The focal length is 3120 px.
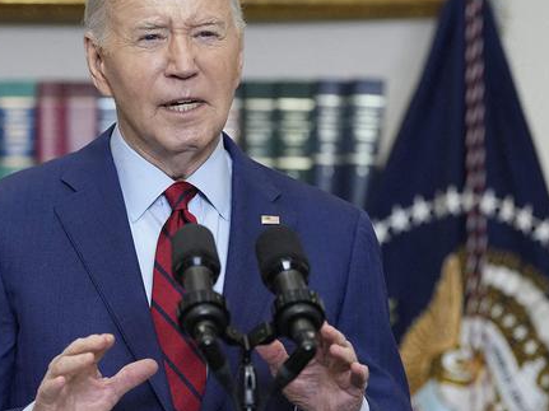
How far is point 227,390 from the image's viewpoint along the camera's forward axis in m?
3.59

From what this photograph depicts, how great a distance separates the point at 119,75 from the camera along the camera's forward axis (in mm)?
4634

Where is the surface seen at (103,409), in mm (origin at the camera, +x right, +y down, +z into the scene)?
(-208, 248, 3796)

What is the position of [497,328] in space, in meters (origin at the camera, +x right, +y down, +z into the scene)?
(0.65, 0.36, 9.12)

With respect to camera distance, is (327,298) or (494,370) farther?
(494,370)

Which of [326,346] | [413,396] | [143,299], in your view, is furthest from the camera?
[413,396]

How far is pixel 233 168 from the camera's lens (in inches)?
190

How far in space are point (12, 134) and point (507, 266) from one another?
149 cm

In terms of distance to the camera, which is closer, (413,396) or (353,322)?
(353,322)

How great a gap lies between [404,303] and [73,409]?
524cm

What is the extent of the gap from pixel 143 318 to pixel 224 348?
16 centimetres

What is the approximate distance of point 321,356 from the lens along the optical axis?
3872mm

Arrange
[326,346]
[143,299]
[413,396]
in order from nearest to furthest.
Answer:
[326,346]
[143,299]
[413,396]

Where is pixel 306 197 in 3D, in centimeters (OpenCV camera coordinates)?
(5, -1, 492)

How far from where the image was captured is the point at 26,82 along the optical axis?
9.00 meters

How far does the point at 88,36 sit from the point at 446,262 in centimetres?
428

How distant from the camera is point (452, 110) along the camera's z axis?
9.04m

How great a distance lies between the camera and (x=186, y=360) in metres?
4.51

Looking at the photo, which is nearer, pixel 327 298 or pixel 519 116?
pixel 327 298

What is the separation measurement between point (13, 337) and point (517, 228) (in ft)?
15.3

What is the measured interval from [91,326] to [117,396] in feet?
2.24

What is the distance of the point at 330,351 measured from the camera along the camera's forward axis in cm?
376

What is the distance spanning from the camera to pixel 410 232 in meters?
9.02
